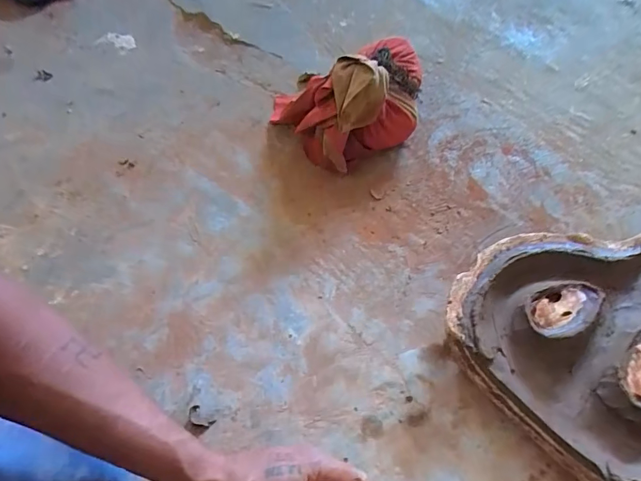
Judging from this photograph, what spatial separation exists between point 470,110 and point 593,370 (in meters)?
0.40

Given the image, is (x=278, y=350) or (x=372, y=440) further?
(x=278, y=350)

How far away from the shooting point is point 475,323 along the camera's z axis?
421 mm

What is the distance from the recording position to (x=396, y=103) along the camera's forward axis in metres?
0.55

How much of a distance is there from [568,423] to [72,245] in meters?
0.61

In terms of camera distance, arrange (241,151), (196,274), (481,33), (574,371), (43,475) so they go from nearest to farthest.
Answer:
(43,475) < (574,371) < (196,274) < (241,151) < (481,33)

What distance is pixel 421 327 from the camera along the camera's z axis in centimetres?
48.0

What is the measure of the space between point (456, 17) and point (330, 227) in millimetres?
491

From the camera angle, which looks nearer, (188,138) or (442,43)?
(188,138)

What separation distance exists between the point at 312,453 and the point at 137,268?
31.9 cm

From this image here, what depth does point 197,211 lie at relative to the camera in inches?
22.81

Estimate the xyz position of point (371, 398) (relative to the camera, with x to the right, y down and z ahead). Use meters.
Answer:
(0.055, 0.170, 0.445)

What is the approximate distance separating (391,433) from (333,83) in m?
0.43

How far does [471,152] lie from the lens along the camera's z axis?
0.60 m

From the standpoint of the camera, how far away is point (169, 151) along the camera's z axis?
2.021 feet

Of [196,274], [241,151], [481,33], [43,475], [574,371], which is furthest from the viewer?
[481,33]

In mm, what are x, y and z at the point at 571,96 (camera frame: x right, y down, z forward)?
(382, -218, 628)

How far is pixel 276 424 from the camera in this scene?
434 mm

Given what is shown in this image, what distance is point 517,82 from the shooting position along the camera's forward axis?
653 millimetres

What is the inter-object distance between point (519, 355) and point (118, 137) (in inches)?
23.95

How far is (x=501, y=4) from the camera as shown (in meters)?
0.76

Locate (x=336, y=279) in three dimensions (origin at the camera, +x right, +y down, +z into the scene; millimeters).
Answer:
(20, 49, 515)

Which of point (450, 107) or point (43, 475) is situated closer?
point (43, 475)
